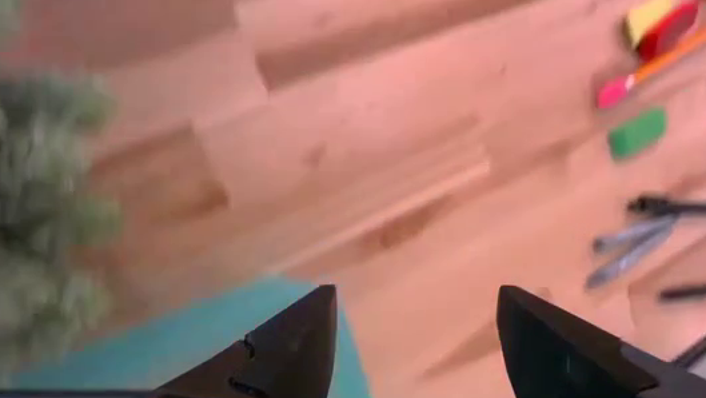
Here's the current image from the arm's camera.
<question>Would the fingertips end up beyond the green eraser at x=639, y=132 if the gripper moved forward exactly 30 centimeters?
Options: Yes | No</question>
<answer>Yes</answer>
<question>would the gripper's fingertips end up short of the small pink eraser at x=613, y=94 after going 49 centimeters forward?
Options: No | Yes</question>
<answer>No</answer>
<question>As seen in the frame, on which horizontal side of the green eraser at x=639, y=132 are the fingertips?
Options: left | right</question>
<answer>left</answer>
